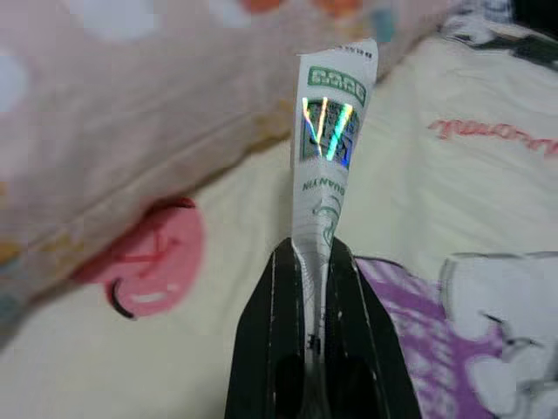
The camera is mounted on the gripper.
How far does the camera sit from the small white tube at x=330, y=122? Roughly is fine.
=> roughly 115 mm
How far does the camera sit from the spot at x=510, y=319? Roughly is fine.
=> roughly 189 mm
How far does the camera sit from the spot at x=96, y=92? Roughly is fine.
=> roughly 147 mm
How far does the camera sit from the spot at x=507, y=345? Roughly is fine.
=> roughly 181 mm
How far does the camera sit from the spot at x=50, y=18? Roughly is fine.
=> roughly 143 mm
